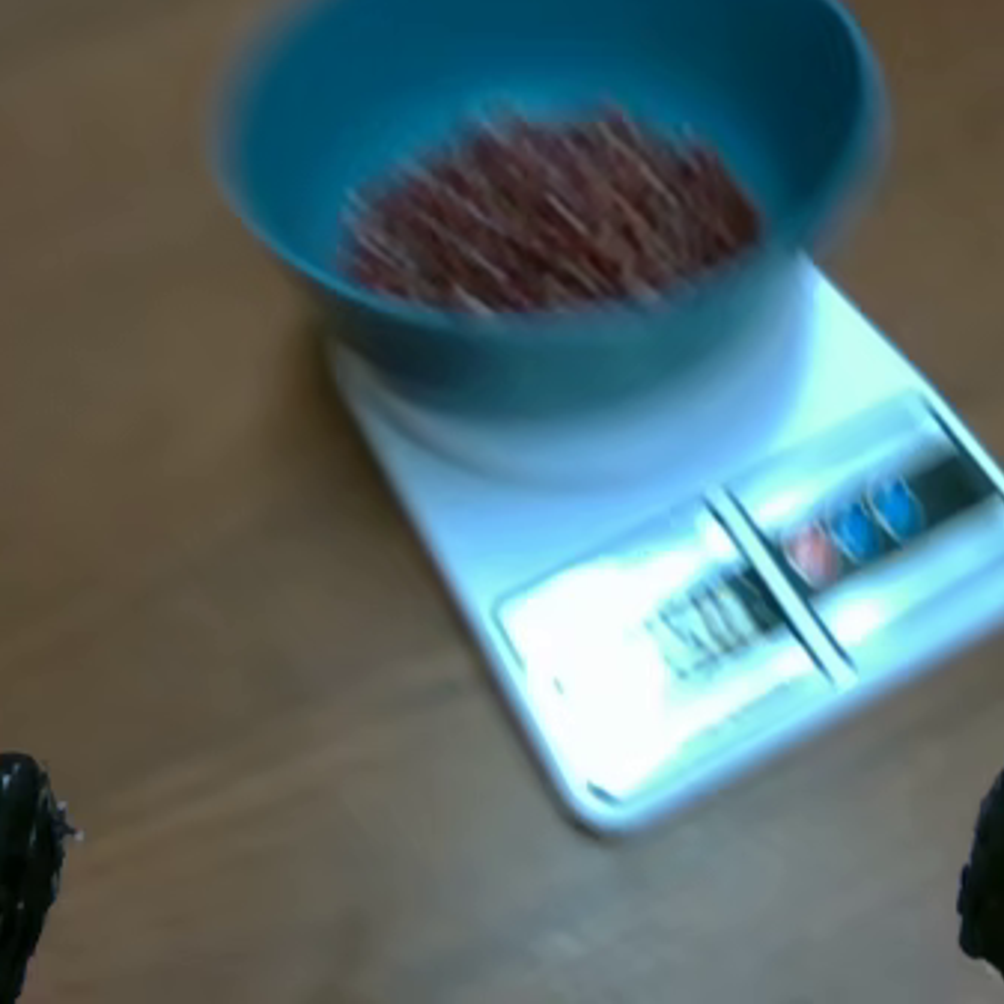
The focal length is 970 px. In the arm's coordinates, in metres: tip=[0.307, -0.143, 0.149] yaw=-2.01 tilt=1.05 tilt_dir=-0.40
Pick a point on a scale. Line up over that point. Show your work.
Scale: at (728, 546)
Spot straight below the gripper: (572, 990)
Offset right in the picture ≈ 0.045 m
Offset up in the picture ≈ 0.106 m
Picture right, in the arm's axes = (cos(yaw), sin(yaw)) = (cos(-2.01), sin(-2.01)) = (-0.425, -0.905)
Picture up, in the arm's axes = (-sin(yaw), cos(yaw)) = (0.905, -0.425)
Move = offset right * picture right + offset up * picture up = 0.045 * (-0.425, -0.905) + 0.106 * (0.905, -0.425) = (0.077, -0.086) m
Goal = tip + move = (0.307, -0.143) + (0.077, -0.086) = (0.384, -0.229) m
Distance to move = sqrt(0.077^2 + (-0.086)^2) = 0.115 m
Already lined up (within 0.02 m)? 0.115 >= 0.02, so no
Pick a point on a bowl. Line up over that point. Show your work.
Bowl: at (668, 22)
Spot straight below the gripper: (572, 990)
Offset right in the picture ≈ 0.037 m
Offset up in the picture ≈ 0.260 m
Picture right, in the arm's axes = (cos(yaw), sin(yaw)) = (cos(-2.01), sin(-2.01)) = (-0.425, -0.905)
Picture up, in the arm's axes = (-sin(yaw), cos(yaw)) = (0.905, -0.425)
Move = offset right * picture right + offset up * picture up = 0.037 * (-0.425, -0.905) + 0.260 * (0.905, -0.425) = (0.220, -0.144) m
Goal = tip + move = (0.307, -0.143) + (0.220, -0.144) = (0.527, -0.287) m
Distance to move = sqrt(0.220^2 + (-0.144)^2) = 0.263 m
Already lined up (within 0.02 m)? 0.263 >= 0.02, so no
